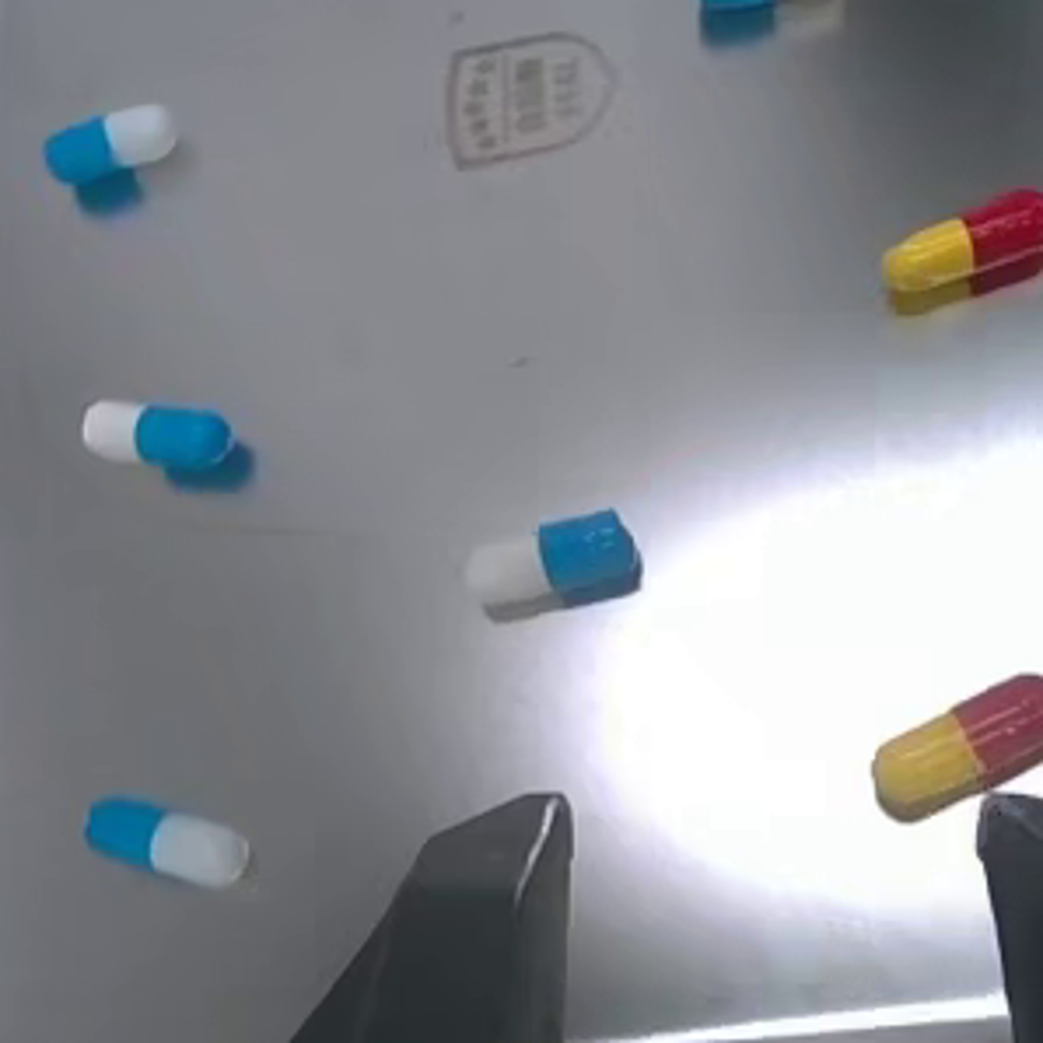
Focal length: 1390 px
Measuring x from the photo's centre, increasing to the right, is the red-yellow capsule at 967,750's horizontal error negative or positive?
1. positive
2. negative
1
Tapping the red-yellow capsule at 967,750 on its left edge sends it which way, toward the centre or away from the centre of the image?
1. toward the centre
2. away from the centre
2
